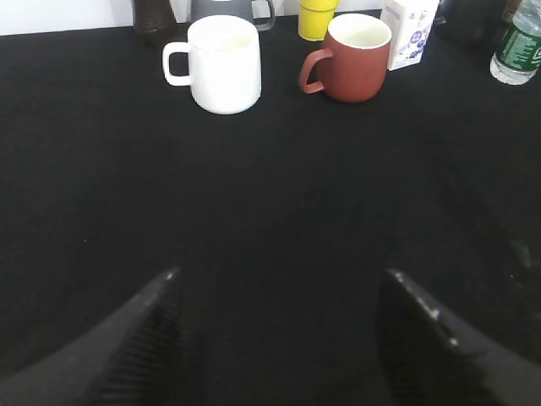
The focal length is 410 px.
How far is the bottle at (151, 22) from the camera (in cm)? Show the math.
Actual size ~ 5.6 cm
Endpoints: (133, 22), (176, 22)
Size in the image = 176 - 133 = 43 px
Depth = focal length * actual size / size in the image = 410 * 5.6 / 43 = 53.4 cm
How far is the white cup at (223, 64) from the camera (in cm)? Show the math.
Actual size ~ 11.1 cm
Endpoints: (162, 64), (259, 64)
Size in the image = 259 - 162 = 97 px
Depth = focal length * actual size / size in the image = 410 * 11.1 / 97 = 46.9 cm
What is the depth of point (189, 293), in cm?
34.1
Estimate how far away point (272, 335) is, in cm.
32.0
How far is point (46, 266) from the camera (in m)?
0.354
